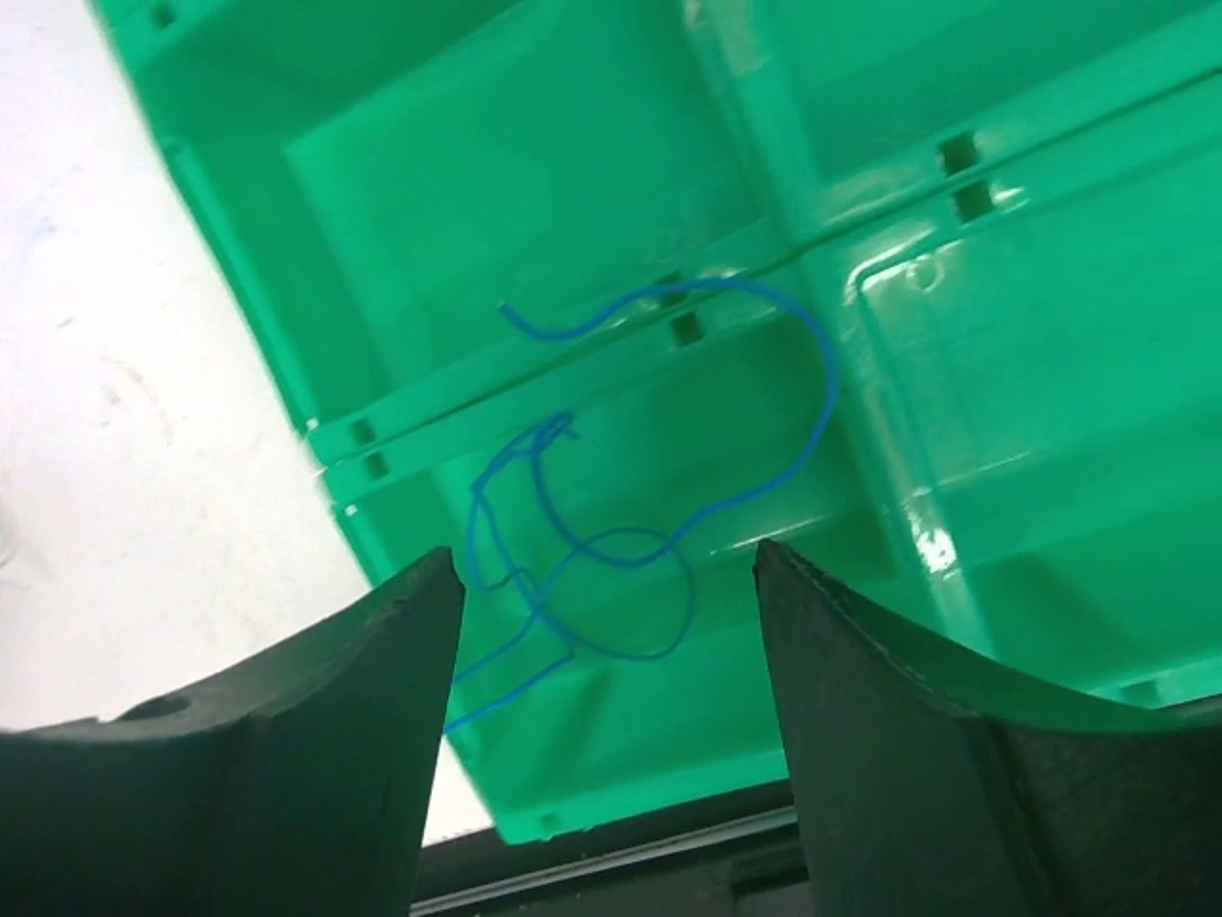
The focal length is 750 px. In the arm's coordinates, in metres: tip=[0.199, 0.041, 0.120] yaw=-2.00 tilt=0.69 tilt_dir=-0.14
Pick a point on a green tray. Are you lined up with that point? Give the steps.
Green tray: at (993, 383)
Spot straight below the gripper: (684, 450)
Gap right in the picture: about 0.094 m
Gap up in the picture: about 0.025 m
Picture right, in the arm's axes = (cos(yaw), sin(yaw)) = (cos(-2.00), sin(-2.00)) = (-0.416, -0.909)
Picture up, in the arm's axes = (-sin(yaw), cos(yaw)) = (0.909, -0.416)
Move = gap right * picture right + gap up * picture up = 0.094 * (-0.416, -0.909) + 0.025 * (0.909, -0.416) = (-0.016, -0.096) m
Goal = tip + move = (0.199, 0.041) + (-0.016, -0.096) = (0.183, -0.055) m
Length of the move = sqrt((-0.016)^2 + (-0.096)^2) = 0.097 m
Lined up (within 0.02 m)? 0.097 >= 0.02, so no
